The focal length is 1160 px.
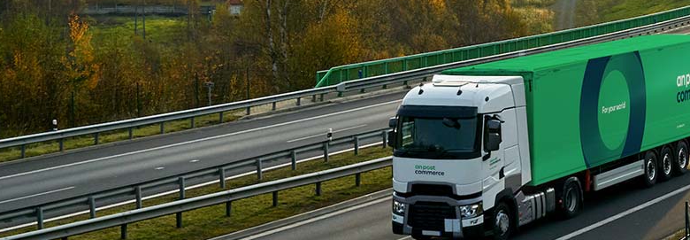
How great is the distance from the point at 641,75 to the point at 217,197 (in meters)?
10.3

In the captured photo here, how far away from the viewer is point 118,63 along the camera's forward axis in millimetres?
57153

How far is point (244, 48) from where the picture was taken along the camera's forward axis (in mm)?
69684

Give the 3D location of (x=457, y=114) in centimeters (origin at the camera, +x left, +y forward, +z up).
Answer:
(-207, 2139, 10)

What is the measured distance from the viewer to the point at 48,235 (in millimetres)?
20956

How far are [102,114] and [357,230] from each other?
850 inches

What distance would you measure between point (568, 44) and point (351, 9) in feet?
54.2

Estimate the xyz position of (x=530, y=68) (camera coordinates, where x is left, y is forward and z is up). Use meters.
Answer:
(-3.65, 22.96, 1.01)

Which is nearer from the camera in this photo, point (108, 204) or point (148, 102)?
point (108, 204)

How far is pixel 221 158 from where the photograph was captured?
104ft

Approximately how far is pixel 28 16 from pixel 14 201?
98.7ft

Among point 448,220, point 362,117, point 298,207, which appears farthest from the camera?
point 362,117

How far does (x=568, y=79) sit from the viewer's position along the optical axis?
2398cm

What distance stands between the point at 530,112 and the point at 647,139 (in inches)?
208

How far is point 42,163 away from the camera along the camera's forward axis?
3159 cm

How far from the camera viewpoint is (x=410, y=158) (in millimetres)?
21514

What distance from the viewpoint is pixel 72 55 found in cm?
6406

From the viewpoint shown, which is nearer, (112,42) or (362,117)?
(362,117)

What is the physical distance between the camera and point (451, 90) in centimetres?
2184

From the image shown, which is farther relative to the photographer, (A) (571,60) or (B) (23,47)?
(B) (23,47)

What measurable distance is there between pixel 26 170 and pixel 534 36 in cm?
3294

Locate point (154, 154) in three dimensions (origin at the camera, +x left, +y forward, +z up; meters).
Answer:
(5.38, 32.78, -0.97)

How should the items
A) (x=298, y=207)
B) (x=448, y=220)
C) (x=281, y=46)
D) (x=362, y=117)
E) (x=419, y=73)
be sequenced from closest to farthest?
(x=448, y=220)
(x=298, y=207)
(x=362, y=117)
(x=419, y=73)
(x=281, y=46)
